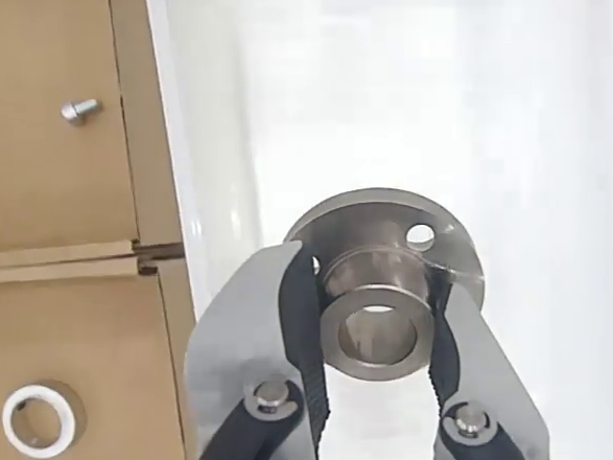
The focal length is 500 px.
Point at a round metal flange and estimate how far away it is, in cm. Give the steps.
Location: (380, 247)
Opposite edges: (363, 189), (419, 367)
Size in pixels = sqrt((419 - 363)**2 + (367 - 189)**2) = 187 px
Actual size ~ 4.9 cm
Distance = focal length * actual size / size in pixels = 500 * 4.9 / 187 = 13.1 cm
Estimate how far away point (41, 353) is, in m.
0.33
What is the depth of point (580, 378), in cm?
32.5
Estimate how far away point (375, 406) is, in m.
0.33
